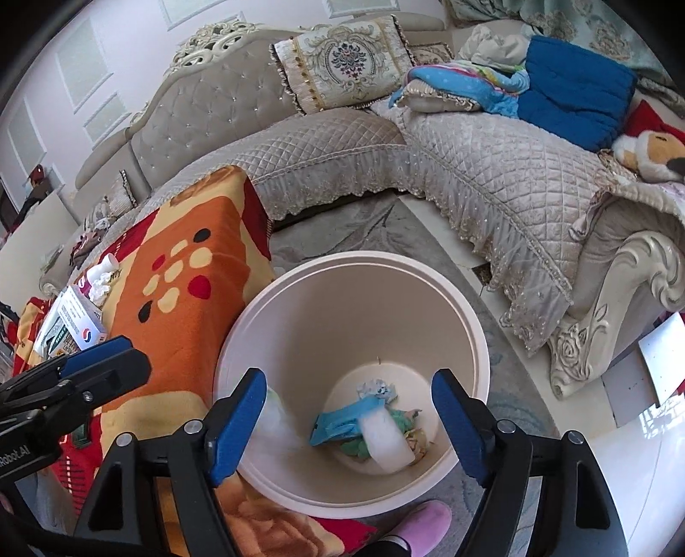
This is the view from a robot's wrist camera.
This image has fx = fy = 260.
### Length of the straight line joining the bin at column 471, row 325 and pixel column 424, row 96? A rough figure will do.
84 cm.

### I want to know how far pixel column 304, row 212 is from the trash at column 367, row 428. A rough figure will do.
97 cm.

### depth from camera for the bin at column 471, row 325
A rough figure will do.
20 cm.

### Please tell me the depth of pixel column 424, row 96 as seen from the camera. A rough figure will do.
64 cm.

### I'm wondering how far pixel column 551, row 407 is from pixel column 160, row 175. A rough figure will do.
214 cm.

### What depth would a depth sensor at the camera report for pixel column 554, row 354? A rough figure will do.
46 cm.

